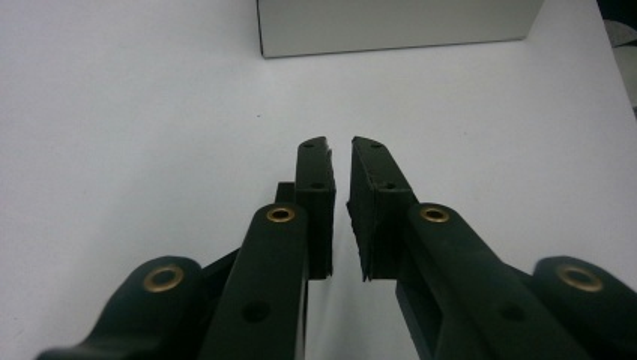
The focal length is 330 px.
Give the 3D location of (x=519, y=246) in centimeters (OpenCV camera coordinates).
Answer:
(8.1, 2.7, 13.1)

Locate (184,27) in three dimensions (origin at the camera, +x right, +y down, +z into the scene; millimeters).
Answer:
(-77, -88, 186)

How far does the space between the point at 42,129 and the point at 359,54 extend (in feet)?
0.523

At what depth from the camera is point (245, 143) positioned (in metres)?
0.147

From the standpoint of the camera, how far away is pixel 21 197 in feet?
0.416

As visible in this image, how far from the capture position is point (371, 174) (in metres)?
0.086

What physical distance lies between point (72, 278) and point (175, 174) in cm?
5.0

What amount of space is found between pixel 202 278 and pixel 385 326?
0.076 m

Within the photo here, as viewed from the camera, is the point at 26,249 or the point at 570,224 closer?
the point at 26,249

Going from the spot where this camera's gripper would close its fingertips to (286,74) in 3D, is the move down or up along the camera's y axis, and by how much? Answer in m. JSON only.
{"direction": "up", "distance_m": 0.052}

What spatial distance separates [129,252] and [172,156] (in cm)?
4.3

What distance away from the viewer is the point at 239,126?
0.152m

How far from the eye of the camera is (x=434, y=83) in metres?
0.178

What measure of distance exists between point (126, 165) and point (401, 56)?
0.153 m

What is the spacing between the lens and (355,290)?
118mm

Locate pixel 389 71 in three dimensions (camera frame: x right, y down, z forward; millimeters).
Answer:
(39, -60, 180)

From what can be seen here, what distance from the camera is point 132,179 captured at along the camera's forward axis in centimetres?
13.4

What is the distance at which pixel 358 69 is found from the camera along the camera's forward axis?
0.179 metres

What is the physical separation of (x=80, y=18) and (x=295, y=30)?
0.125 metres

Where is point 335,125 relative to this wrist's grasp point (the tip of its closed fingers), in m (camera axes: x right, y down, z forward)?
(0.003, -0.022, 0.049)

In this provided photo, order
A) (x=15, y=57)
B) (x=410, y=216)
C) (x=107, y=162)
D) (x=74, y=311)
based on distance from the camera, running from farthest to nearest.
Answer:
(x=15, y=57) > (x=107, y=162) > (x=74, y=311) > (x=410, y=216)

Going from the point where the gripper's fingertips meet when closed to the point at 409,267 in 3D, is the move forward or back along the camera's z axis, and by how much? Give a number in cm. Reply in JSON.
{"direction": "back", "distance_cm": 3.0}

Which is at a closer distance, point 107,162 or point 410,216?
point 410,216

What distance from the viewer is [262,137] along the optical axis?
150 mm

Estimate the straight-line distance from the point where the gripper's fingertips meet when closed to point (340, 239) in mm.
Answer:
33

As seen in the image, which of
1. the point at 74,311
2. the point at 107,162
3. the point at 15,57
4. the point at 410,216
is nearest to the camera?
the point at 410,216

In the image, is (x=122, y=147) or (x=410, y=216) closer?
(x=410, y=216)
